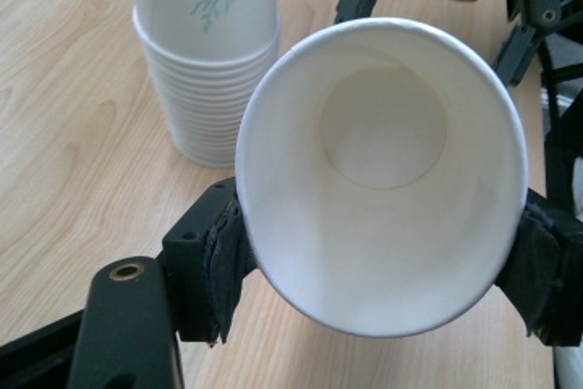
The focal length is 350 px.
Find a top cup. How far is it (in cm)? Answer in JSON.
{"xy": [208, 29], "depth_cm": 15.6}
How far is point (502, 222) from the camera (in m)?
0.085
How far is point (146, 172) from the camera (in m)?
0.236
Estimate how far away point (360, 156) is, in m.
0.137
